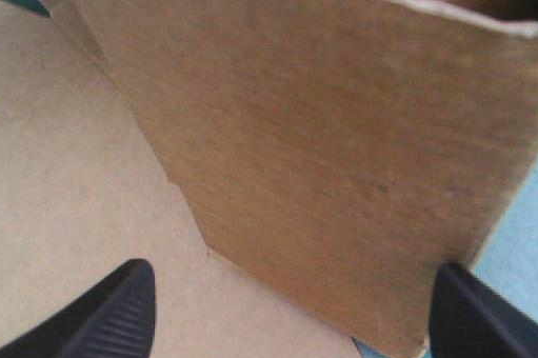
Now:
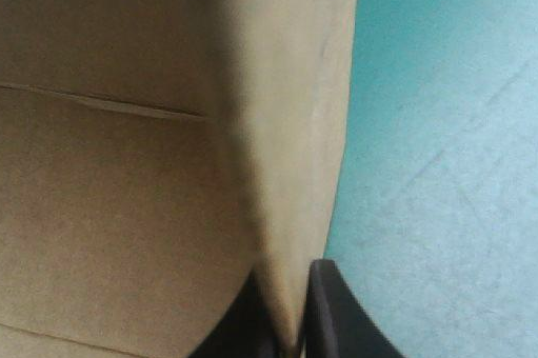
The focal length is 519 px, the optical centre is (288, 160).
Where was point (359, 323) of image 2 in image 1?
on the gripper
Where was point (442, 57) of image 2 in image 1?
hidden
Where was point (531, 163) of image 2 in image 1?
out of view
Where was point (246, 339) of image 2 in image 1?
on the gripper
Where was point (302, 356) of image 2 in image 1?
on the gripper
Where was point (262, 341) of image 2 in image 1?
on the gripper
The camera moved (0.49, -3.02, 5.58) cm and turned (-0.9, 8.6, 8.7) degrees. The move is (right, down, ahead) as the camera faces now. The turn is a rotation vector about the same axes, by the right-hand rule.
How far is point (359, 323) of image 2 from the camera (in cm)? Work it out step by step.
Match in image 1: it moves with the camera, so can't triangulate
Depth by eye ≈ 9.0 cm
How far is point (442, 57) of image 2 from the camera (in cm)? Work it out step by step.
Match in image 1: hidden, so can't triangulate
Depth by eye ≈ 22.9 cm
